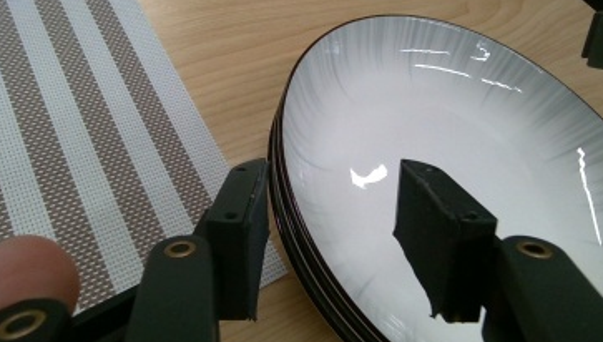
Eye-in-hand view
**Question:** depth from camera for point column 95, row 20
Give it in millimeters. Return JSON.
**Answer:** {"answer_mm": 187}

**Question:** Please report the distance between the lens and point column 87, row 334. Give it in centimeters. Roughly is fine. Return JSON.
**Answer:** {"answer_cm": 6}

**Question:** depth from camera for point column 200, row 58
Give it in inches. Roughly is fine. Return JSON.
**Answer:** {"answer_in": 8}

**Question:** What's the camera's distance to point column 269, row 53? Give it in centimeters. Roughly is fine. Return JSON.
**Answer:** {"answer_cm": 21}

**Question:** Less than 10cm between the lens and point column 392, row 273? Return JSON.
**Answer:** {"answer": false}

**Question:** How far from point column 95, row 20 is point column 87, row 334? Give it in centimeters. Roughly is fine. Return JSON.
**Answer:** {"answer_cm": 18}

